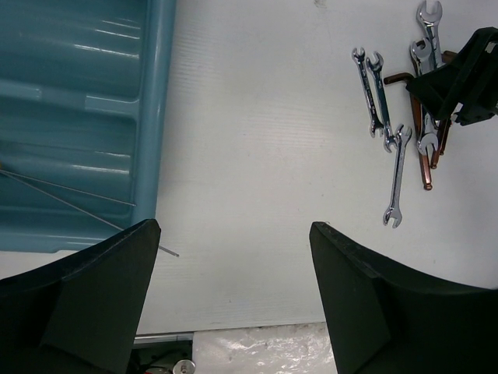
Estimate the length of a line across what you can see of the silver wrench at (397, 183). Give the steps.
Physical size ≈ 12.6 cm
Edge pixels: (392, 217), (405, 131)
Size in the image = sqrt((405 - 392)^2 + (217 - 131)^2) = 87 px
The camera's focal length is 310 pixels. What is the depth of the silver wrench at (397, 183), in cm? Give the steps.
Depth = focal length * physical size / size in the image = 310 * 12.6 / 87 = 44.9 cm
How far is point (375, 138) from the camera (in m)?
0.42
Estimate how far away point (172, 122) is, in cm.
35.9
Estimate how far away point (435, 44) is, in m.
0.41
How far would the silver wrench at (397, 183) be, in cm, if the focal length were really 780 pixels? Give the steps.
Depth = focal length * physical size / size in the image = 780 * 12.6 / 87 = 113.0 cm
